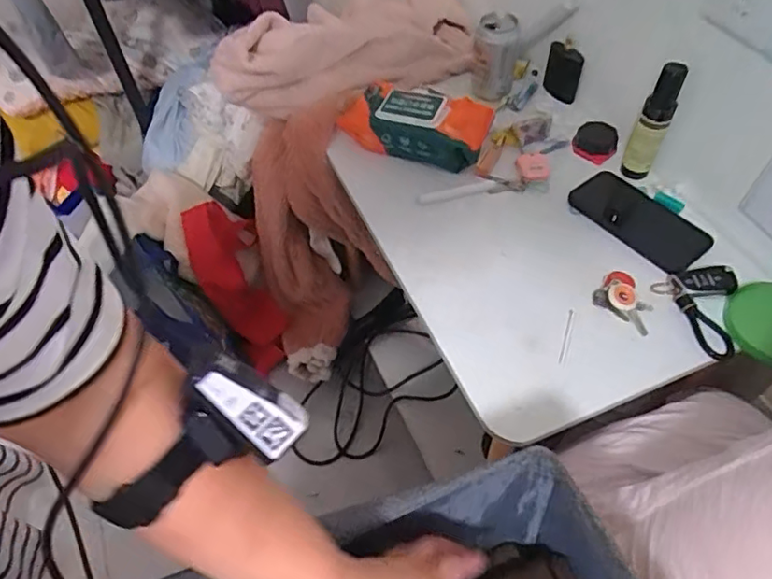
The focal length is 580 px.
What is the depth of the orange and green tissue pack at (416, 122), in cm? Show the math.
Opposite edges: (343, 109), (482, 145)
True span ≈ 20.6 cm
Span in pixels = √((482 − 343)² + (145 − 109)²) = 144 px
Depth = focal length × true span / span in pixels = 580 × 20.6 / 144 = 83.0 cm
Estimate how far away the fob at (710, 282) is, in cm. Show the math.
Opposite edges: (673, 281), (737, 279)
True span ≈ 7.4 cm
Span in pixels = √((737 − 673)² + (281 − 279)²) = 64 px
Depth = focal length × true span / span in pixels = 580 × 7.4 / 64 = 67.1 cm
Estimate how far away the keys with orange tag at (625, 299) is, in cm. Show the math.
Opposite edges: (592, 294), (648, 331)
True span ≈ 7.6 cm
Span in pixels = √((648 − 592)² + (331 − 294)²) = 67 px
Depth = focal length × true span / span in pixels = 580 × 7.6 / 67 = 65.8 cm
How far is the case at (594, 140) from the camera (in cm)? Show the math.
Opposite edges: (576, 131), (616, 151)
True span ≈ 6.3 cm
Span in pixels = √((616 − 576)² + (151 − 131)²) = 45 px
Depth = focal length × true span / span in pixels = 580 × 6.3 / 45 = 81.2 cm
